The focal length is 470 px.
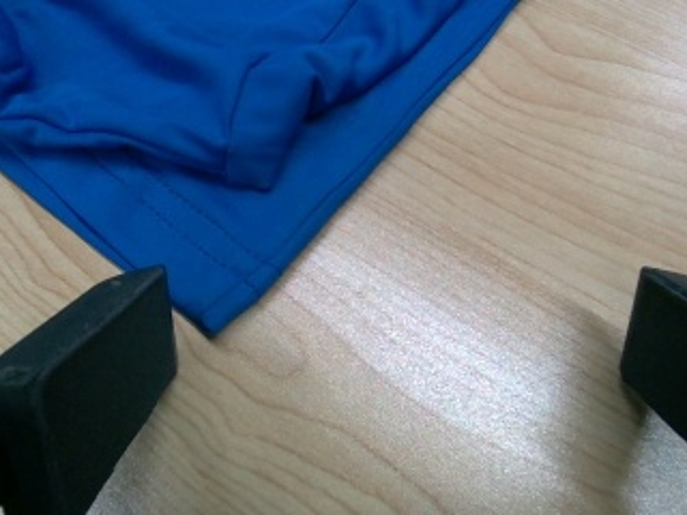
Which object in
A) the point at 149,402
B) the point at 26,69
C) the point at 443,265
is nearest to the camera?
the point at 149,402

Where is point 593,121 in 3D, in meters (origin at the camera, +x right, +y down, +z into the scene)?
(0.069, -0.038, 0.127)

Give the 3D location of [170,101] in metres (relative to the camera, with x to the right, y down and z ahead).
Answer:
(-0.047, -0.042, 0.127)

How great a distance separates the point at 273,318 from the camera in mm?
104

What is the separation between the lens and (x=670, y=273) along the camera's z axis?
0.077 m

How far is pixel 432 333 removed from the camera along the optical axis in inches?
3.99

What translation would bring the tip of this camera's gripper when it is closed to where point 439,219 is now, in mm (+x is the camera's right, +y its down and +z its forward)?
(12, -16, 2)

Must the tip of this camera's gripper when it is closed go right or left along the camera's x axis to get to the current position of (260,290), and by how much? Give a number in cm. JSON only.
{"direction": "left", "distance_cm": 3.0}

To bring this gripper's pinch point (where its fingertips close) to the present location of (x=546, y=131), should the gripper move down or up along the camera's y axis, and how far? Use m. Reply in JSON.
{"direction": "up", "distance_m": 0.041}

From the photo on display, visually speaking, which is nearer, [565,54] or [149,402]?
[149,402]

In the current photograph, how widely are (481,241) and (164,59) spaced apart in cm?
10.0

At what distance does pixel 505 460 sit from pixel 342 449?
3.2cm

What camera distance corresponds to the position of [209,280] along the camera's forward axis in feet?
0.349

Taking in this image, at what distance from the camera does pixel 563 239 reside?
0.362 feet

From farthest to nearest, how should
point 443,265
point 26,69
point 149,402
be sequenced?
1. point 26,69
2. point 443,265
3. point 149,402

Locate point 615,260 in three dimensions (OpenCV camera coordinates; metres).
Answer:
(0.064, 0.001, 0.108)

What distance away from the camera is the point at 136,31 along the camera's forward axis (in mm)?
135

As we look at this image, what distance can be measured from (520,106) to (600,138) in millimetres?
23

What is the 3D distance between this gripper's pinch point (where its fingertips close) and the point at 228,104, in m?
0.061

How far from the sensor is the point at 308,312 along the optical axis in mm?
104

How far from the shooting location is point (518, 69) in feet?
0.448

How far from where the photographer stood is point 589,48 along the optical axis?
0.140 metres

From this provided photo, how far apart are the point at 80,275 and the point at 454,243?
8.8 cm

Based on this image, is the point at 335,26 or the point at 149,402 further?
the point at 335,26

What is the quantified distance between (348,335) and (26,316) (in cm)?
7.3

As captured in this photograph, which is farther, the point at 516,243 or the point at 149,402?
the point at 516,243

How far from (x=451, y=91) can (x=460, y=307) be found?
0.066 m
